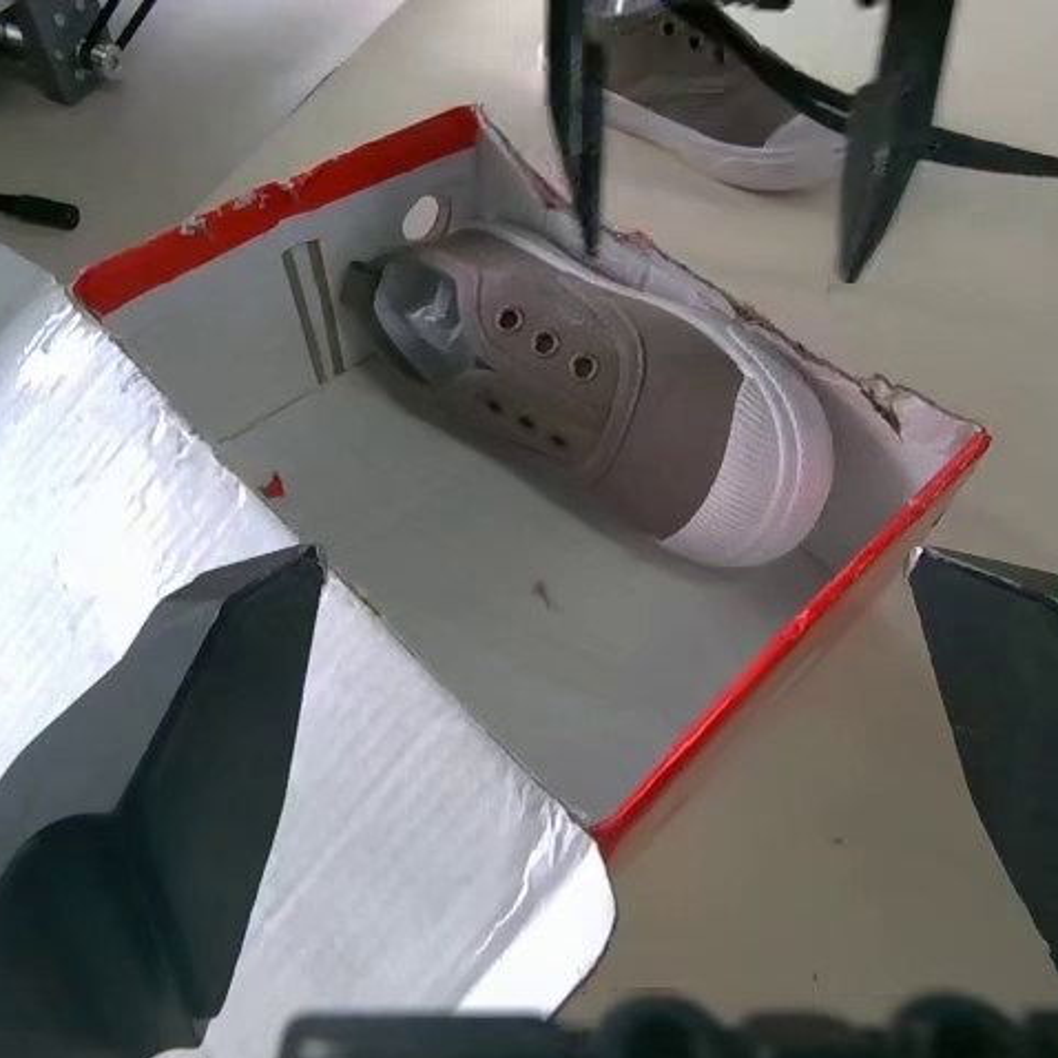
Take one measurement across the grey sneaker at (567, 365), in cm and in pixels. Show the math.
Real size ≈ 15.4 cm
Edges: (377, 263), (821, 502)
Size in the image = √((821 − 377)² + (502 − 263)²) = 504 px
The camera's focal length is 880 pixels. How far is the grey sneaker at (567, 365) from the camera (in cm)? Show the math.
Depth = focal length × real size ÷ size in the image = 880 × 15.4 ÷ 504 = 26.9 cm
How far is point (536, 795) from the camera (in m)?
0.15
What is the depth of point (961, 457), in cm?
21.1
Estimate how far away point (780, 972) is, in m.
0.21
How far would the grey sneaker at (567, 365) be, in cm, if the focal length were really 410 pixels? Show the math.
Depth = focal length × real size ÷ size in the image = 410 × 15.4 ÷ 504 = 12.5 cm
